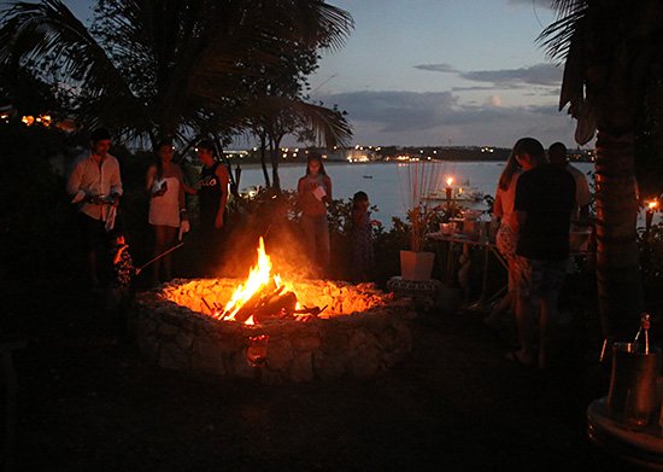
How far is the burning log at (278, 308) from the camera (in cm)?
661.7
